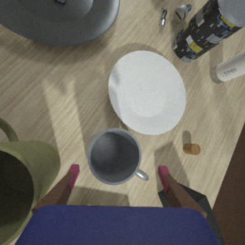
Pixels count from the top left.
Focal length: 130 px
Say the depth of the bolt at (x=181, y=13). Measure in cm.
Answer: 29.3 cm
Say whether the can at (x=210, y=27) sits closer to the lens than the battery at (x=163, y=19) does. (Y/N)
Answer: Y
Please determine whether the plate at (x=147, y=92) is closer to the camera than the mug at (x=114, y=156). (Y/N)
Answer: N
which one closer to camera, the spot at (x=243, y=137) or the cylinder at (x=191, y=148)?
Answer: the cylinder at (x=191, y=148)
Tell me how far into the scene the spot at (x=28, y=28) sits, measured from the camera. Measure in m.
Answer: 0.197 m
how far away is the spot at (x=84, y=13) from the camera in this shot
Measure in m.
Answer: 0.239 m
